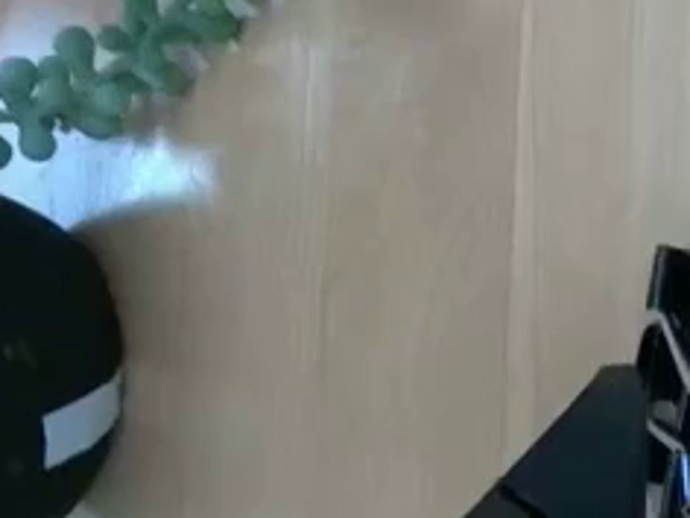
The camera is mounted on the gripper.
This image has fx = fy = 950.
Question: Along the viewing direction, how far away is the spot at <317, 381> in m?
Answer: around 0.19 metres

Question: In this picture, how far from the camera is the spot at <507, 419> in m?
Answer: around 0.15 metres

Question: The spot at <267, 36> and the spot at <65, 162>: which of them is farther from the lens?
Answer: the spot at <65, 162>

